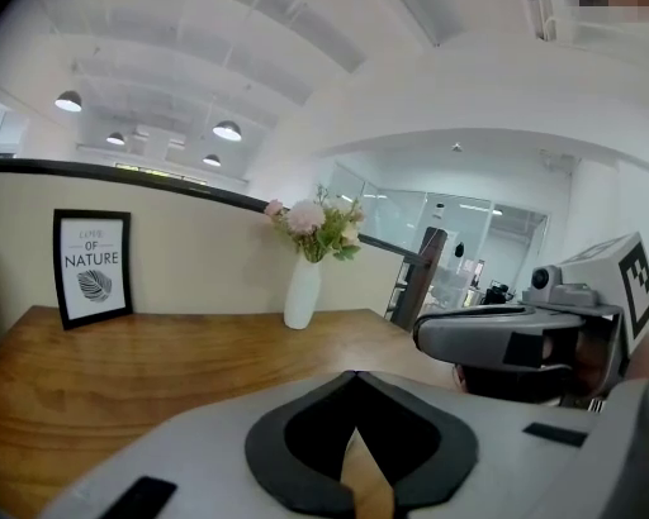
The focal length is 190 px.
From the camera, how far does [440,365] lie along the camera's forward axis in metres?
0.402

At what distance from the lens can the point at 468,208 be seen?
2.650 m

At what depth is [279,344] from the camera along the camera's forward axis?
1.248ft

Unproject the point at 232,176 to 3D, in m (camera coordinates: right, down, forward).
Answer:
(-2.397, -2.151, 4.680)

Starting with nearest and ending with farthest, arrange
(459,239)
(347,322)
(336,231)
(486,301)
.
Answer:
(336,231), (347,322), (459,239), (486,301)

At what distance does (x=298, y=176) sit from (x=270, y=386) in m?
3.495

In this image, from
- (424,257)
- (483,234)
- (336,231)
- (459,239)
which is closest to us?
(336,231)

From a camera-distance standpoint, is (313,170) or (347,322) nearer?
(347,322)

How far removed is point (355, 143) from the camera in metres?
2.246

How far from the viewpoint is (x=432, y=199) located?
10.361ft

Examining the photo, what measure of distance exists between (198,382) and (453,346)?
0.328m

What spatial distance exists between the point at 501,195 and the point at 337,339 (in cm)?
338.0

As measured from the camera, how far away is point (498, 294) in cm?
296.1

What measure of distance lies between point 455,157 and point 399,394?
12.382ft

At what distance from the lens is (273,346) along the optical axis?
0.372 m

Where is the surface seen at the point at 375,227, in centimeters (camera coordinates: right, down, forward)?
(111.5, -72.7, 409.2)

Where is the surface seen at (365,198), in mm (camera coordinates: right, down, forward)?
(866, -1347, 4012)

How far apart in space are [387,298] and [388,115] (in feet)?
6.756

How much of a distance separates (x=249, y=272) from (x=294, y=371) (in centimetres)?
26.9

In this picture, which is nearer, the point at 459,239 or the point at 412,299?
the point at 412,299

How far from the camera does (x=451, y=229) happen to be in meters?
2.845

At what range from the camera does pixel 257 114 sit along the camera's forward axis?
3.744 metres

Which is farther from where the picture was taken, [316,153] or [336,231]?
[316,153]
